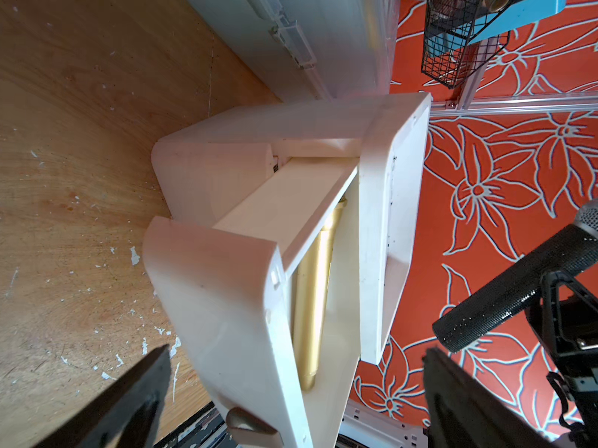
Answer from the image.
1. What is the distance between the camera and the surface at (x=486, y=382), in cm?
69.9 centimetres
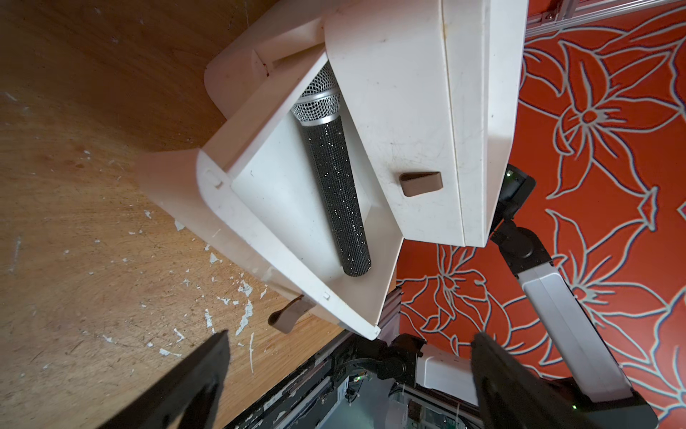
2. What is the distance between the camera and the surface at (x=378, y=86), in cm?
17.1 centimetres
